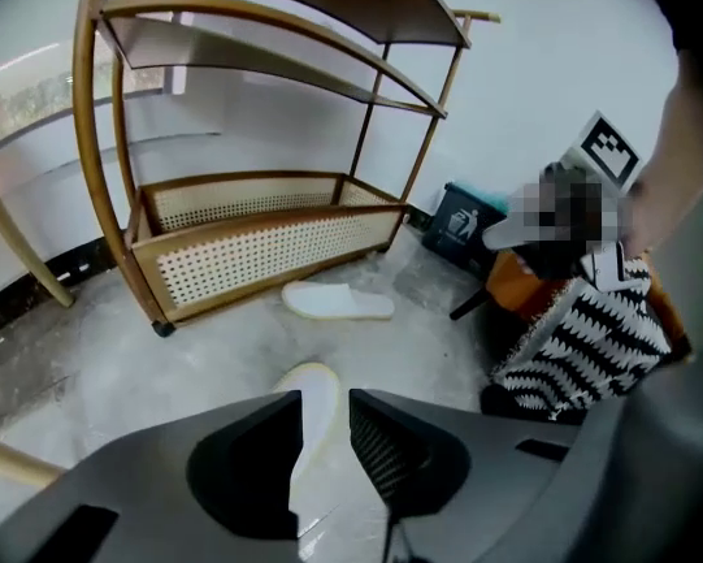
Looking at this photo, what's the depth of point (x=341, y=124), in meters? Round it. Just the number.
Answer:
0.58
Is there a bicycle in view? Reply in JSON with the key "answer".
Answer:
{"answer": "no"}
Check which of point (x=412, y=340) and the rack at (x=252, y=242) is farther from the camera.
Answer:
point (x=412, y=340)
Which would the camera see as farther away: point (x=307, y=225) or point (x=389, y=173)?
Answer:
point (x=389, y=173)
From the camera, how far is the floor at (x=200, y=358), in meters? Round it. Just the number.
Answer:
0.26
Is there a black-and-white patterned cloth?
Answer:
Yes, a black-and-white patterned cloth is on the right.
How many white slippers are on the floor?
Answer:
Two slippers
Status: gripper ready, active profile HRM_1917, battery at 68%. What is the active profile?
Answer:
The active profile is HRM_1917.
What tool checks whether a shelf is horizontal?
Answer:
A spirit level
